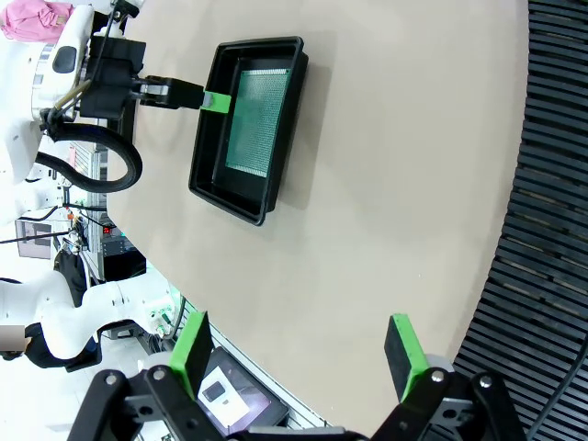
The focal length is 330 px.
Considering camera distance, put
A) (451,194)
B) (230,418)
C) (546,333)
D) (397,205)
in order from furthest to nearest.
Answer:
(230,418) > (397,205) > (451,194) > (546,333)

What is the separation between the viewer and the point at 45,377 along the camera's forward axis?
2.070 metres

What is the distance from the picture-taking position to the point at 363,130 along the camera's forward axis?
0.276 meters

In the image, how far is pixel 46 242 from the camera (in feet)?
7.733

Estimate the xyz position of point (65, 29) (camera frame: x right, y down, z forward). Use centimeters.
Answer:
(-20.9, -18.3, 20.8)

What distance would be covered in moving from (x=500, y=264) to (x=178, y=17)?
24.29 inches

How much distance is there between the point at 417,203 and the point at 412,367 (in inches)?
7.01

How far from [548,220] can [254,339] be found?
1.205 feet

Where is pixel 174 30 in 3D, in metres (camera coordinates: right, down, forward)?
(-0.221, -0.367, 0.501)

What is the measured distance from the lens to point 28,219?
1.898 metres

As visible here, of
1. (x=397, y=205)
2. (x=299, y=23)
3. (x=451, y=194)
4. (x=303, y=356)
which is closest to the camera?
(x=451, y=194)

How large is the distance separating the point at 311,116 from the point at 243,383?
1.906 feet

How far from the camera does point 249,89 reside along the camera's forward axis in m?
0.361

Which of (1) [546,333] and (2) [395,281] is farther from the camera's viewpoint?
(2) [395,281]

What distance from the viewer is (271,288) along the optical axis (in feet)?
1.255

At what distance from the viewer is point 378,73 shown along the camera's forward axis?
0.844 ft

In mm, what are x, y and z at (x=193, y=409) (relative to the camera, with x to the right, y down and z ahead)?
(-27, 48, 75)

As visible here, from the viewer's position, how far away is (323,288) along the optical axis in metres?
0.328

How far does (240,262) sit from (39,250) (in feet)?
9.693

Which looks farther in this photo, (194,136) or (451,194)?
(194,136)

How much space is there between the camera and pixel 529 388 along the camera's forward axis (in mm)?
173

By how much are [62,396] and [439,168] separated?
10.168 feet

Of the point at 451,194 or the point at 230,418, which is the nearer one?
the point at 451,194
